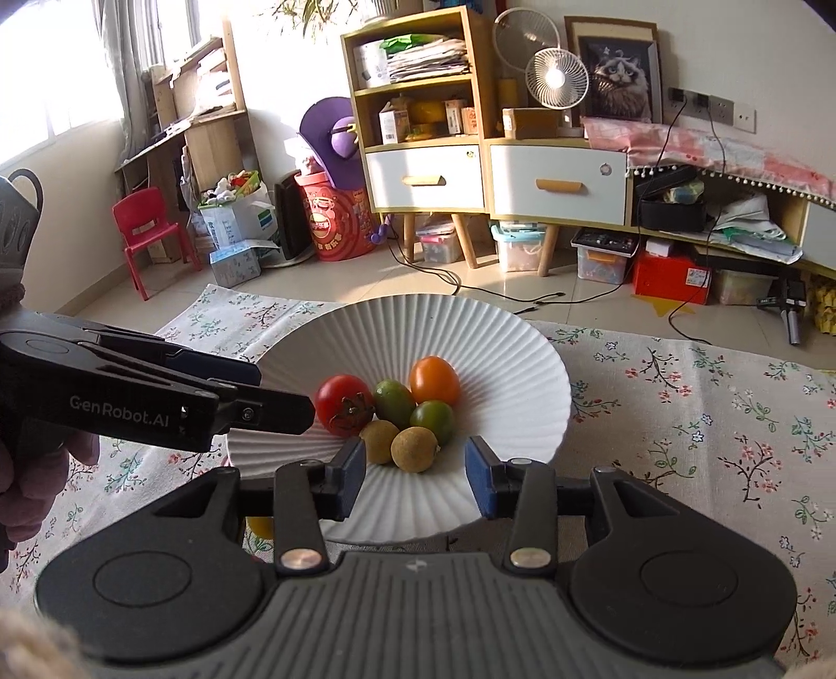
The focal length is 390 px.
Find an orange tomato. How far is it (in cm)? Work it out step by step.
Position in the image: (433, 380)
Edges: (409, 378), (459, 381)
Size in pixels = √((459 - 409)² + (381 - 378)²) = 50 px
True size ≈ 3.1 cm
Depth = focal length × true size / size in pixels = 390 × 3.1 / 50 = 24.2 cm
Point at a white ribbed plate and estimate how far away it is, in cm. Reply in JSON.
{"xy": [515, 401], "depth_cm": 22.4}
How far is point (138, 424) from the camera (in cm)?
9.3
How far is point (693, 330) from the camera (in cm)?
77.6
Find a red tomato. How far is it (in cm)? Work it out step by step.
Position in the image: (344, 401)
Edges: (323, 383), (365, 425)
Size in pixels = √((365 - 323)² + (425 - 383)²) = 59 px
True size ≈ 3.5 cm
Depth = focal length × true size / size in pixels = 390 × 3.5 / 59 = 23.1 cm
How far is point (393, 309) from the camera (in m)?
0.30
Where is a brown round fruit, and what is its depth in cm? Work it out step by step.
Position in the image: (413, 446)
Edges: (404, 470), (423, 427)
Size in pixels = √((423 - 404)² + (470 - 427)²) = 47 px
True size ≈ 2.5 cm
Depth = focal length × true size / size in pixels = 390 × 2.5 / 47 = 20.7 cm
